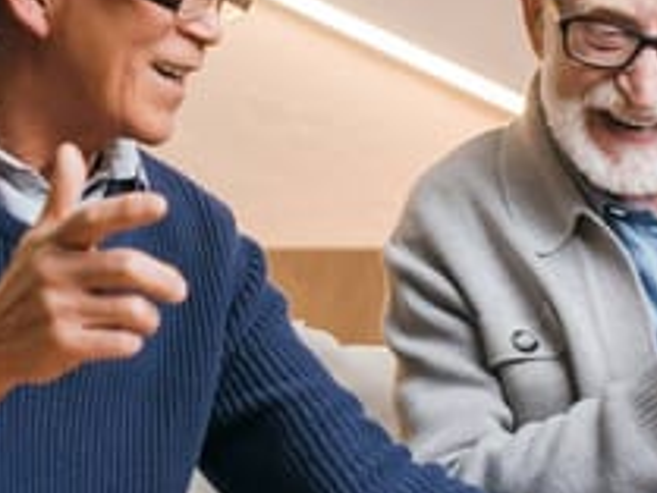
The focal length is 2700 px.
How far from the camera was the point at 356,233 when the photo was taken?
4938mm

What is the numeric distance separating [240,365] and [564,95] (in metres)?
0.45

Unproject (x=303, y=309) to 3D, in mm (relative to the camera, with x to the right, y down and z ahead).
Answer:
(-41, 104, 4440)

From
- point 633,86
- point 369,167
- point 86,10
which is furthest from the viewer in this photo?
point 369,167

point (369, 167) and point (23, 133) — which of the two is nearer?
point (23, 133)

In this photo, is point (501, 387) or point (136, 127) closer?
point (136, 127)

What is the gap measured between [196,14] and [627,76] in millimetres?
503

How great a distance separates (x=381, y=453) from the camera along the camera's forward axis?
2.03m

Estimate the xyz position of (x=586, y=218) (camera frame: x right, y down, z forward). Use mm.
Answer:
(222, -24, 2320)

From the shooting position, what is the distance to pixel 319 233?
4930 mm

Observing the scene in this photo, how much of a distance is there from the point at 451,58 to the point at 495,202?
2.58 metres

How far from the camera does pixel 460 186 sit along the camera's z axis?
241cm

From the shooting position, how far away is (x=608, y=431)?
82.7 inches

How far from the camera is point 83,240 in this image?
4.63 feet

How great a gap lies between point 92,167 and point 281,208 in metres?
2.94

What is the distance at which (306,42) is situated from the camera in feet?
16.2

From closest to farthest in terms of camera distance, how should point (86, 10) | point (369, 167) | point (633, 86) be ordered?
point (86, 10) → point (633, 86) → point (369, 167)

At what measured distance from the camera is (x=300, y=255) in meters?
4.43

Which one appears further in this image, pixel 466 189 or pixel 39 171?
pixel 466 189

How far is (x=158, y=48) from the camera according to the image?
1.92 meters

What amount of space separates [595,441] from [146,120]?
0.46 m

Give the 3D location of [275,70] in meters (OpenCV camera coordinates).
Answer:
(-0.10, -0.32, 4.92)

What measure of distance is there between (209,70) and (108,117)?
2997 mm
